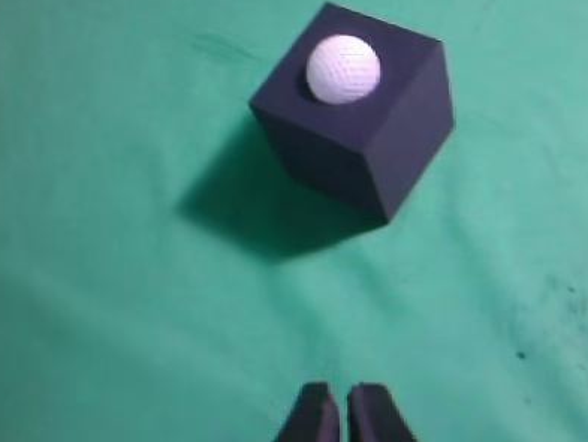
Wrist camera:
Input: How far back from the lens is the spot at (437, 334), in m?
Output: 0.41m
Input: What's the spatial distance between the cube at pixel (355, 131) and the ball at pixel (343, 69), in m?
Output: 0.03m
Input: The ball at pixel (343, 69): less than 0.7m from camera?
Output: yep
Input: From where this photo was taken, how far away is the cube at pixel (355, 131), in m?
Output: 0.38m
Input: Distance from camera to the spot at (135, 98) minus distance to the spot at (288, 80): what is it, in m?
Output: 0.15m
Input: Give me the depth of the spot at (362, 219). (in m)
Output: 0.45m
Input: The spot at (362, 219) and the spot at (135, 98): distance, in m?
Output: 0.21m
